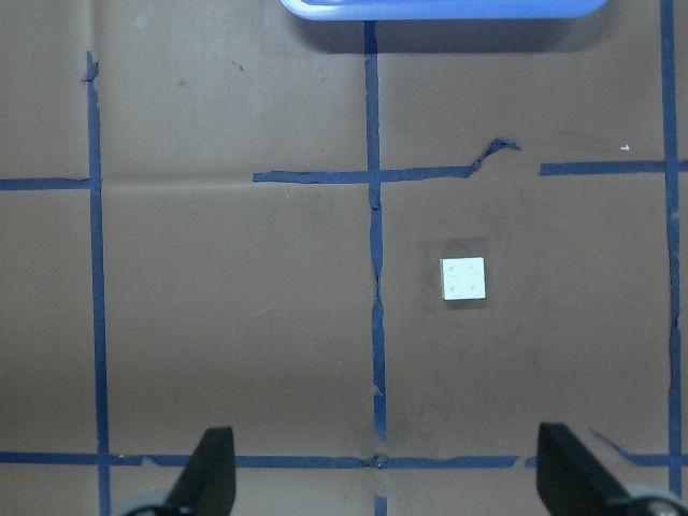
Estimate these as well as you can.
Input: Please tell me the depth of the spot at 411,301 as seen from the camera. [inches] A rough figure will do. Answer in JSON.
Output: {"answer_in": 16}
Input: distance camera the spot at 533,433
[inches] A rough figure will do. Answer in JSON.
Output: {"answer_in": 16}
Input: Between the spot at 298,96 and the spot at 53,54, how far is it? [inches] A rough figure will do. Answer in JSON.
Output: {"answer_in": 9}
